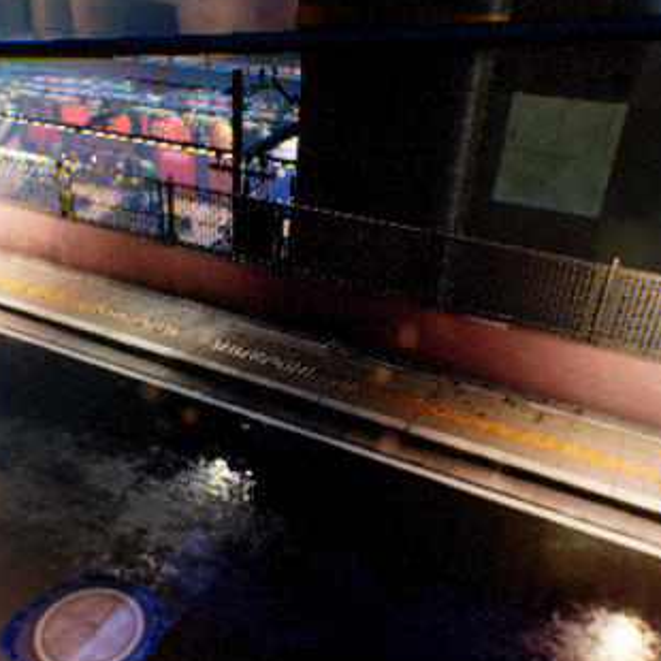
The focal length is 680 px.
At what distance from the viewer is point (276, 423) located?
9988 millimetres

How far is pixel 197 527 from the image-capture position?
7.86 meters

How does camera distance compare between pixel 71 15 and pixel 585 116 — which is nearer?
pixel 585 116

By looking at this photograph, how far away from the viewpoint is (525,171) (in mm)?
20616

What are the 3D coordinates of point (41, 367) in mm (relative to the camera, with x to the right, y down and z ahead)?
(-4778, 642, 10904)

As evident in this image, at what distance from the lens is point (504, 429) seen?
9930 millimetres

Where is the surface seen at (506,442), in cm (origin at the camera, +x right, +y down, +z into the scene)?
(243, 160, 964)

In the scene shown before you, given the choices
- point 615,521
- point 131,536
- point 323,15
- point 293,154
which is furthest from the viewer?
point 293,154

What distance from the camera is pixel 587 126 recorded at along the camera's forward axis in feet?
64.1

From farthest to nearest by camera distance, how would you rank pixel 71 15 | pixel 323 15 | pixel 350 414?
pixel 71 15 > pixel 323 15 > pixel 350 414

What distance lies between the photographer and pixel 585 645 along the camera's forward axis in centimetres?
685

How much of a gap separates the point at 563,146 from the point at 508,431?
12.6 m

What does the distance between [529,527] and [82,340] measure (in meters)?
7.99

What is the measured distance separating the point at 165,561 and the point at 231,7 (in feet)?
191

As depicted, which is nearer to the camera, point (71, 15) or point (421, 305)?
point (421, 305)

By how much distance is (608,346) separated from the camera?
10.1 m

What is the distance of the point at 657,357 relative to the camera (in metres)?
9.84

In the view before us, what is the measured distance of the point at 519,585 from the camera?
7.50m

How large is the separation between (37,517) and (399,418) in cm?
509

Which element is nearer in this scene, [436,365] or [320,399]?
[320,399]

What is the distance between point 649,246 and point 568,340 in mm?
11199

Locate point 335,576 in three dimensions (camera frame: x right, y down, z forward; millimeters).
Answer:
(43, 2740, 7365)

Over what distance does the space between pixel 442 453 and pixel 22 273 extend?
9.46 meters
